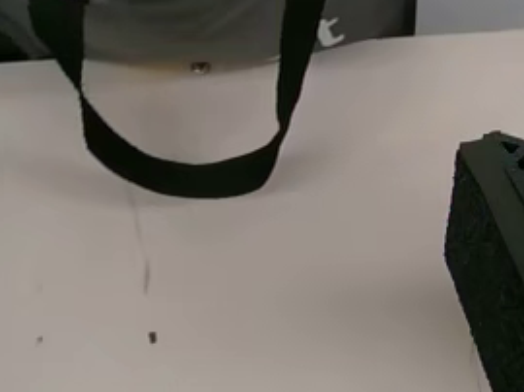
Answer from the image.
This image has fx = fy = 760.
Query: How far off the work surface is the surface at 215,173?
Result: approx. 48 mm
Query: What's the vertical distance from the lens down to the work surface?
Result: approx. 368 mm
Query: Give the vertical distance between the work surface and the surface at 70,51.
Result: approx. 143 mm
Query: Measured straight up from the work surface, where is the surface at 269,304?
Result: approx. 0 mm
